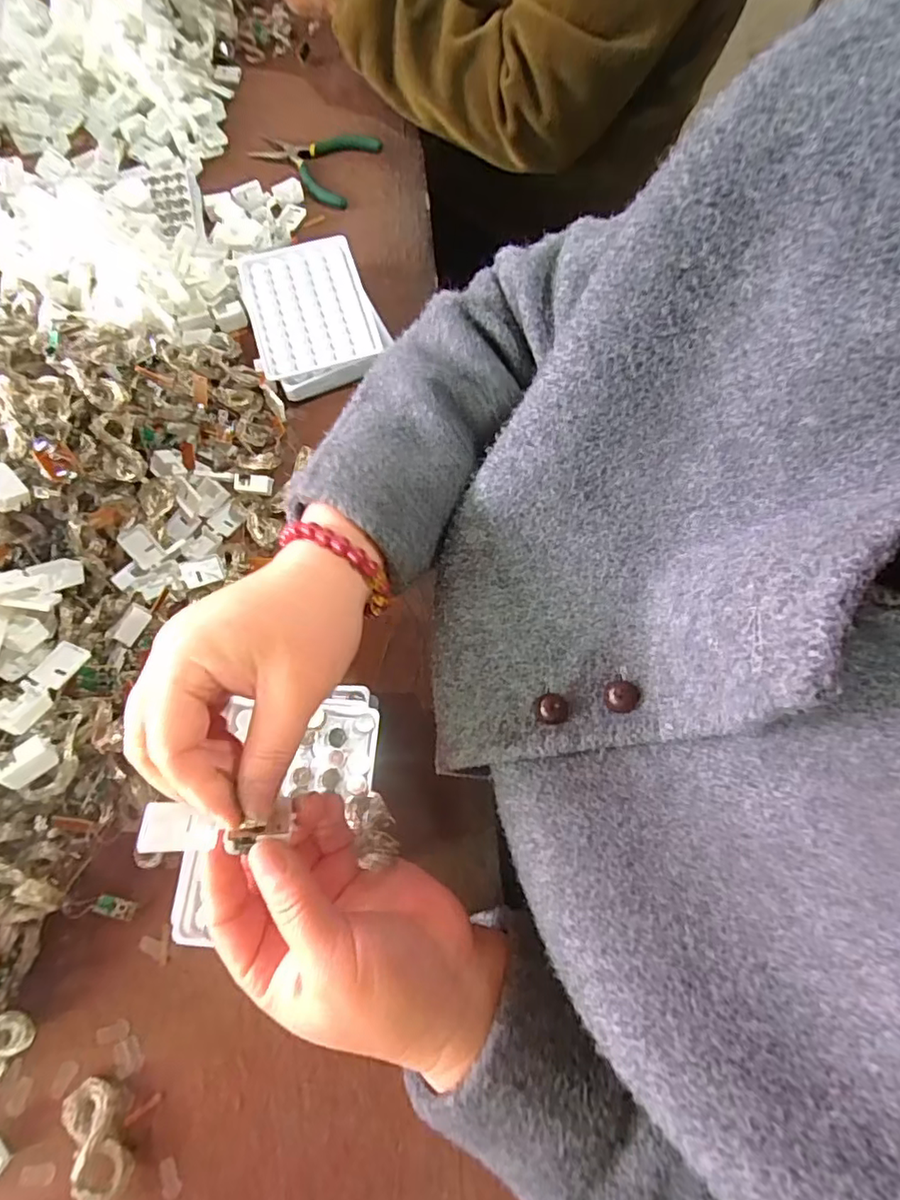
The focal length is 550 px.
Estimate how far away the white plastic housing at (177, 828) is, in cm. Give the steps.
Edge pixels: (139, 830), (218, 830)
Real size parallel to the image plane ≈ 3.1 cm
Size in the image = 218 - 139 = 79 px
Depth = focal length · real size / size in the image = 550 · 3.1 / 79 = 21.6 cm
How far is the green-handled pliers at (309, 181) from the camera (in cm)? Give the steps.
Edge pixels: (251, 152), (381, 152)
Real size parallel to the image plane ≈ 12.8 cm
Size in the image = 381 - 251 = 130 px
Depth = focal length · real size / size in the image = 550 · 12.8 / 130 = 54.2 cm
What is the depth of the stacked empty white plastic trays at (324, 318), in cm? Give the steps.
Edge pixels: (291, 245), (339, 389)
Real size parallel to the image plane ≈ 12.7 cm
Size in the image = √((339 - 291)² + (389 - 245)²) = 152 px
Depth = focal length · real size / size in the image = 550 · 12.7 / 152 = 46.0 cm
